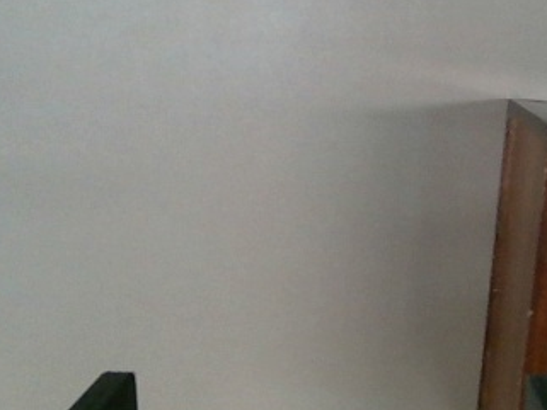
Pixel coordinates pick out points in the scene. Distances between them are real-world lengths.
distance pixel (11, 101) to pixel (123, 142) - 116 mm
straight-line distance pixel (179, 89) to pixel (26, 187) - 186 mm
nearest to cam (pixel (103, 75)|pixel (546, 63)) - Pixel (546, 63)
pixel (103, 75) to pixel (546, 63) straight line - 405 mm
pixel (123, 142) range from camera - 649 mm
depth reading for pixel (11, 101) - 665 mm
